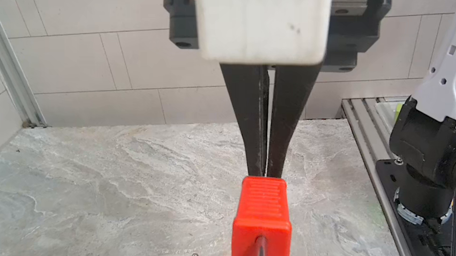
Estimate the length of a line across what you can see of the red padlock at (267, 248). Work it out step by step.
Real size: about 2.0 cm
Opposite edges: (231, 246), (289, 250)
Apparent size = sqrt((289 - 231)^2 + (250 - 246)^2) = 58 px
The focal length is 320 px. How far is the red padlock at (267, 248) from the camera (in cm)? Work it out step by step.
Depth = focal length * real size / apparent size = 320 * 2.0 / 58 = 11.0 cm
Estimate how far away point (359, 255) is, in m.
0.406
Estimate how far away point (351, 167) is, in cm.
54.0
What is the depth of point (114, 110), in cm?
76.3
